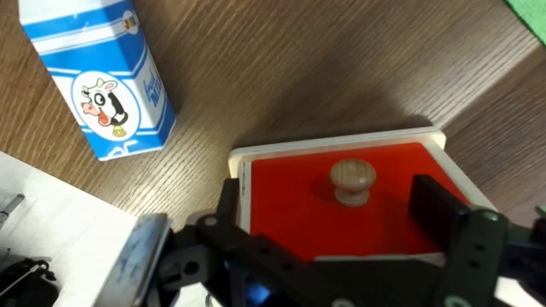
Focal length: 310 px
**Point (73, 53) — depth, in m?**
0.15 m

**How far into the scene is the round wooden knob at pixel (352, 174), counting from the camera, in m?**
0.16 m

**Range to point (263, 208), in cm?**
17 cm

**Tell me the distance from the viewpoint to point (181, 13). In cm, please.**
18 cm

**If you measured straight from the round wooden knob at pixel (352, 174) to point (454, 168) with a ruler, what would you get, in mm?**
67 mm

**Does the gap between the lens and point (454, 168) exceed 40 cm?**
no

